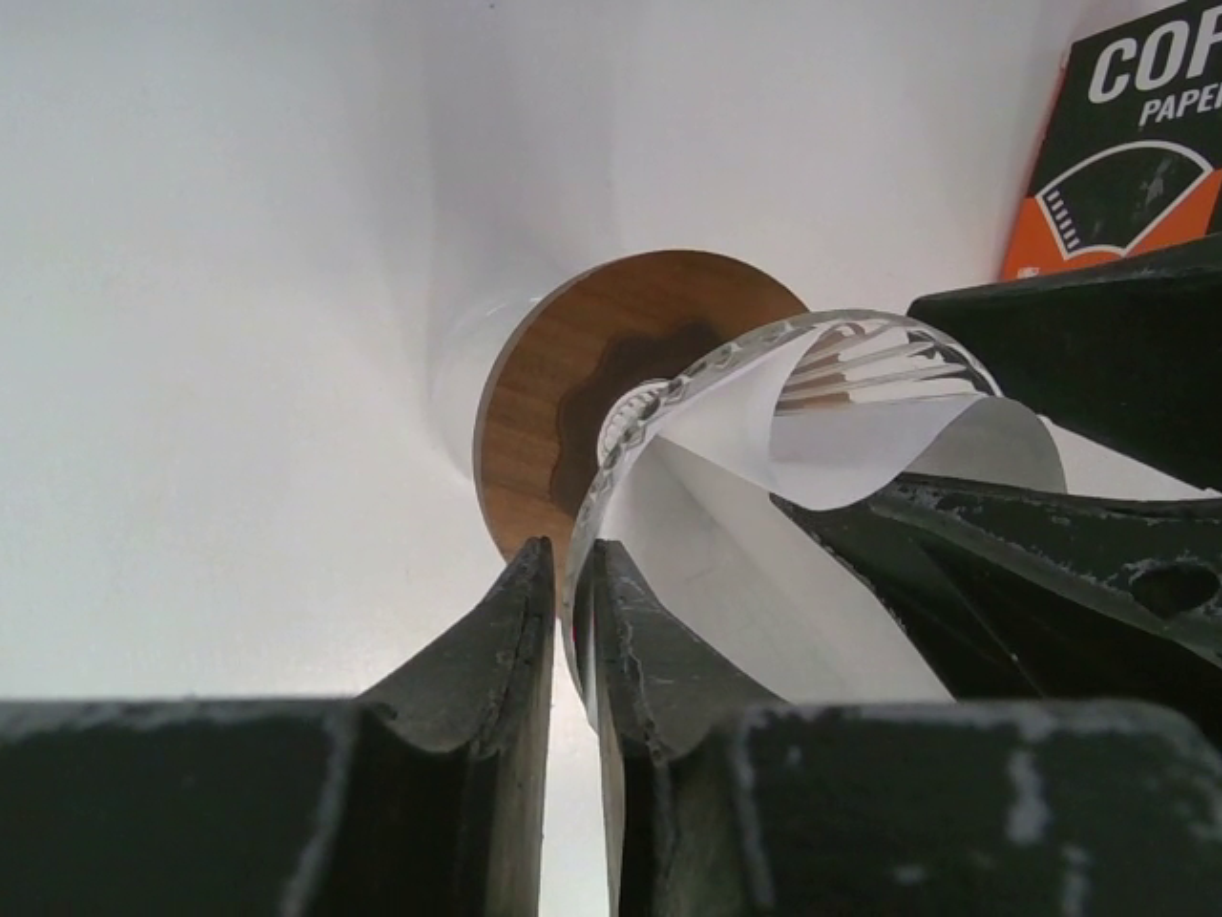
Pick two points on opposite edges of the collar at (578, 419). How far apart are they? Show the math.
True span ≈ 8.5 cm
Edge pixels: (488, 531), (711, 255)
Span in the image = √((711 − 488)² + (531 − 255)²) = 355 px
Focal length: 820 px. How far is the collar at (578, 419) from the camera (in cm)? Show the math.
Depth = focal length × true span / span in the image = 820 × 8.5 / 355 = 19.6 cm
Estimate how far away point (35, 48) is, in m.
0.271
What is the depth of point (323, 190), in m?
0.304
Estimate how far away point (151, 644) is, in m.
0.311
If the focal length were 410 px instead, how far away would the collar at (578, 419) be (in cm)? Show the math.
Depth = focal length × true span / span in the image = 410 × 8.5 / 355 = 9.8 cm
